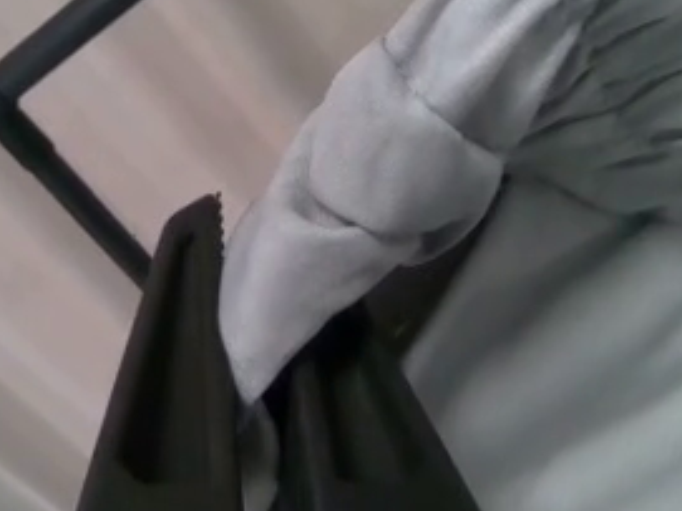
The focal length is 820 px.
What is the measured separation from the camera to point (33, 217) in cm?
109.8

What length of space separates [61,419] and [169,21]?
2.180ft

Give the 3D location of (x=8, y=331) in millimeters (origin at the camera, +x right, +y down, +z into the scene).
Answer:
(-503, 116, 1178)

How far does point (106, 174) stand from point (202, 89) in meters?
0.180

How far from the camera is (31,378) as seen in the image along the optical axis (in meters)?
1.230

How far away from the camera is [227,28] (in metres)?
1.065

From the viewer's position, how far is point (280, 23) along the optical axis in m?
1.078

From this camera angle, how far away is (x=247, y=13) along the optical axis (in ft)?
3.482

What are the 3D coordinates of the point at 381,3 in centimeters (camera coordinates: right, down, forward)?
(4.6, -32.6, 109.4)

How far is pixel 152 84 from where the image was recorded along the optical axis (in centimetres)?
107.3

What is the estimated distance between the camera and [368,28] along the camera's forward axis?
3.632 ft

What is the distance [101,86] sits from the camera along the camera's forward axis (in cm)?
105.5

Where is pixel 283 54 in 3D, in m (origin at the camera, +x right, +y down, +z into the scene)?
(-0.081, -0.268, 1.100)

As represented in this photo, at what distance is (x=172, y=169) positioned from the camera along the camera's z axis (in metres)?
1.142
